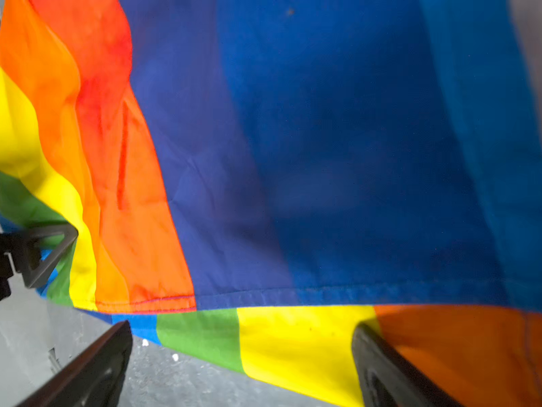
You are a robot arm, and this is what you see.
what is distance of pixel <191, 359> to the camera Answer: About 17.2 centimetres.
dist pixel <191, 359> to pixel <157, 351>? Answer: About 5.5 centimetres.
pixel <261, 293> vs pixel <332, 141>, which is further away Answer: Pixel <261, 293>.
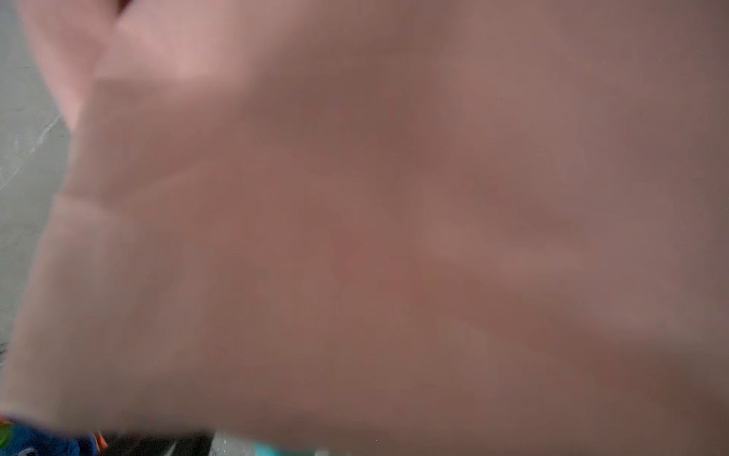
what is distance of pixel <102, 426> to the camera Answer: About 11.0 centimetres.
dist pixel <177, 439> to pixel <495, 428>? Answer: About 9.1 centimetres.
pixel <177, 439> vs pixel <495, 428>, which is further away Answer: Pixel <495, 428>.
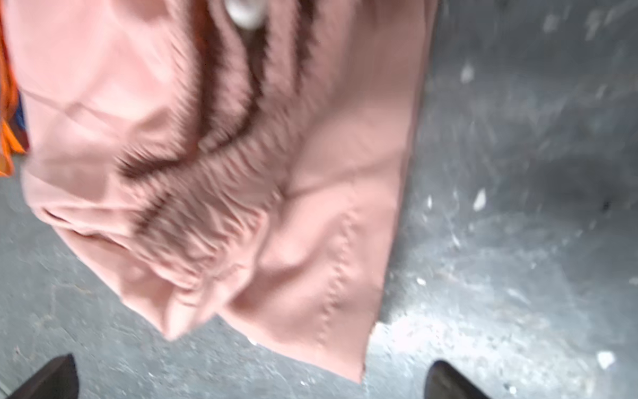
what is distance of pixel <280, 273> to the camera Answer: About 16.6 centimetres.
dist pixel <64, 69> to pixel <507, 100>? Answer: About 22.2 centimetres.
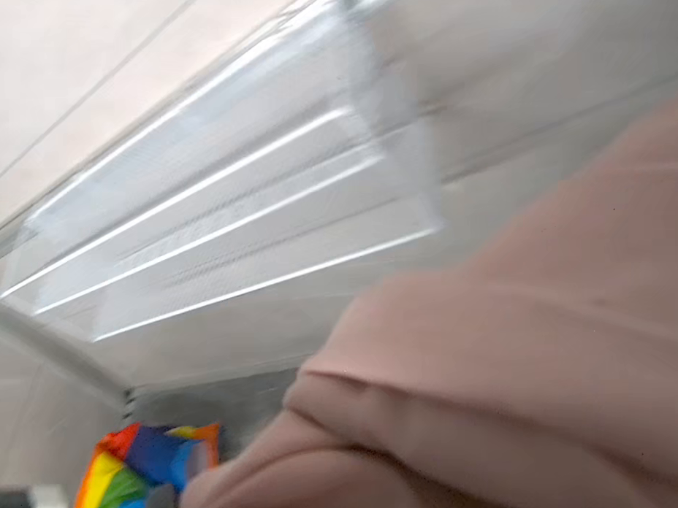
what is distance of pixel <32, 408> to the camera Answer: About 78.7 centimetres.
dist pixel <264, 353> to pixel <670, 17>? Answer: About 56.8 centimetres.
